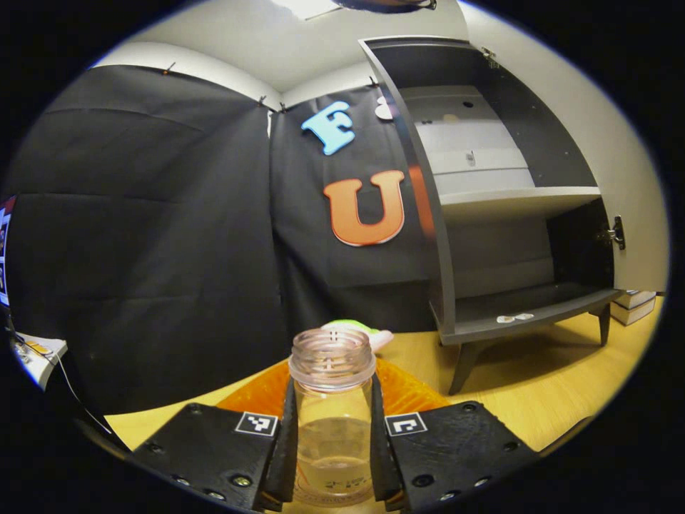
Of the spot at pixel <417, 148> and the spot at pixel <278, 426>, the one in front from the camera's view is the spot at pixel <278, 426>.
Along the camera's viewing axis, the spot at pixel <246, 402> is 3.2 in out.
Comparing the spot at pixel <270, 161> and the spot at pixel <379, 304>, the smaller distance from the camera belongs to the spot at pixel <379, 304>.
The distance between the lens and the spot at pixel <302, 155> is 36.9 in.
